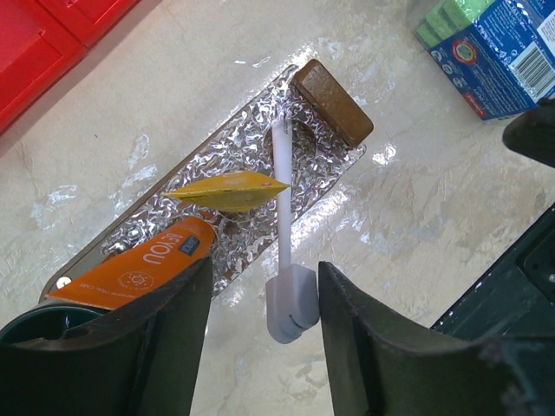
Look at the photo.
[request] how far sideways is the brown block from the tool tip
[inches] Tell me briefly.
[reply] 1.5 inches to the right, roughly.
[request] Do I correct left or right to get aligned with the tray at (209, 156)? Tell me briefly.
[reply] Left for the tray.
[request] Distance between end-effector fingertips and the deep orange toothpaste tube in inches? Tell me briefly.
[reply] Looks like 2.1 inches.
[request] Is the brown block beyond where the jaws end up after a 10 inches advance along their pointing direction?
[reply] No.
